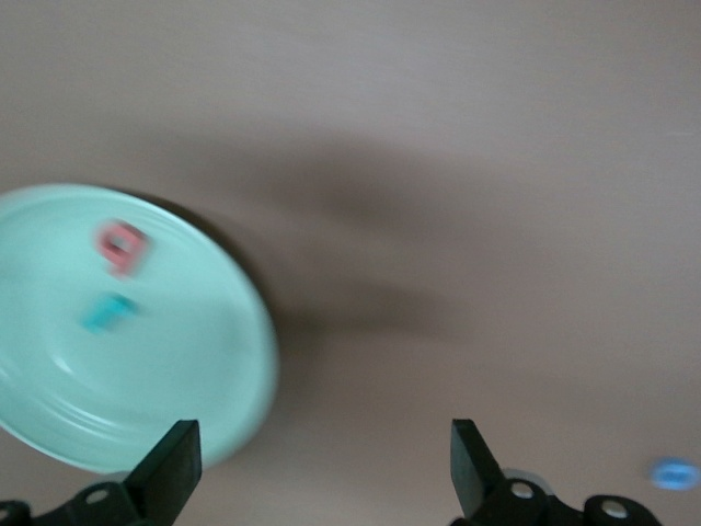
- I want to know how far the green plate at (x=220, y=363) is from the camera. Roughly is fine. Write numbers in words.
- twenty-eight centimetres
- I wonder if point (x=615, y=480) is further away from the camera than point (x=106, y=256).
- yes
- camera to point (x=487, y=270) distance pls
Roughly is fine. Write numbers in words.
- twenty-seven centimetres
